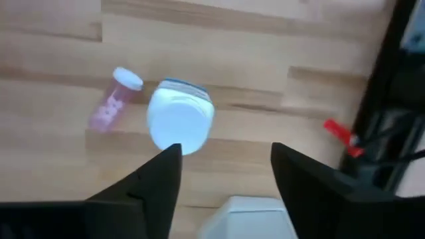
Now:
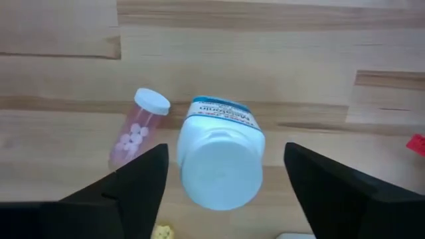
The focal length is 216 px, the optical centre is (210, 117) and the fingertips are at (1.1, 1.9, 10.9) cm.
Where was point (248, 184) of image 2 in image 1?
[196, 134]
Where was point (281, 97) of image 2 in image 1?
[233, 82]
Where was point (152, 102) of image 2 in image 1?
[128, 79]
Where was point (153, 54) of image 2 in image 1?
[130, 40]
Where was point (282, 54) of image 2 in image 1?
[235, 48]
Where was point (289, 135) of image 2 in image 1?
[237, 114]
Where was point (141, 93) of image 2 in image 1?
[119, 71]
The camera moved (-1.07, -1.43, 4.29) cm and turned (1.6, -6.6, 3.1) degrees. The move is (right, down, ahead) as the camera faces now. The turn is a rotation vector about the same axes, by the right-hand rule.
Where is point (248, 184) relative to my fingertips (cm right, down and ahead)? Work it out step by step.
In image 1: (196, 134)
Lens distortion: small
Corrected for the turn = (196, 134) rotated by (-1.6, 6.6, -3.1) degrees = (222, 140)
Disparity in y = 140 - 184 = -44 px
Pixels from centre = 140 - 117 = 23 px
Depth = (focal length * move down - pixels from centre * move ahead) / disparity = (216 * (-1.43) - 23 * 4.29) / (-44) = (-308.88 - 98.67) / (-44) = -407.55 / (-44) = 9.3 cm
Right of the camera = (x - centre x) * depth / focal length = (248 - 210) * 9.3 / 216 = 1.6 cm
Down from the camera = (y - centre y) * depth / focal length = (184 - 117) * 9.3 / 216 = 2.9 cm
From the fingertips = (right, down, depth) - fingertips = (1.6, 2.9, 9.3) - (1.1, 1.9, 10.9) = (0.5, 1.0, -1.6) cm
Between the fingers? yes
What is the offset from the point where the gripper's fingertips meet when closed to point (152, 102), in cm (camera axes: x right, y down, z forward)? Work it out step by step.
In image 1: (128, 79)
Lens distortion: small
Corrected for the turn = (128, 79) rotated by (-1.6, 6.6, -3.1) degrees = (154, 90)
Disparity in y = 90 - 102 = -12 px
Pixels from centre = 90 - 117 = -27 px
Depth = (focal length * move down - pixels from centre * move ahead) / disparity = (216 * (-1.43) - (-27) * 4.29) / (-12) = (-308.88 - (-115.83)) / (-12) = -193.05 / (-12) = 16.1 cm
Right of the camera = (x - centre x) * depth / focal length = (152 - 210) * 16.1 / 216 = -4.3 cm
Down from the camera = (y - centre y) * depth / focal length = (102 - 117) * 16.1 / 216 = -1.1 cm
From the fingertips = (right, down, depth) - fingertips = (-4.3, -1.1, 16.1) - (1.1, 1.9, 10.9) = (-5.4, -3.0, 5.2) cm
Between the fingers? no
